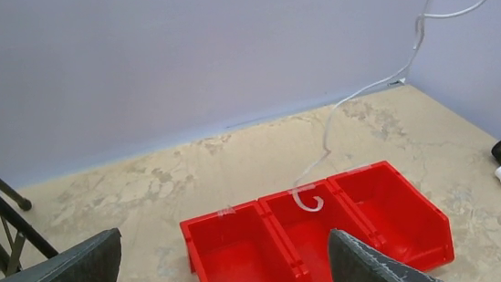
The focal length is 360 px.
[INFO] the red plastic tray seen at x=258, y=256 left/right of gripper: Right.
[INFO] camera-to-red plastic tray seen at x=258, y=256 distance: 55.1 centimetres.
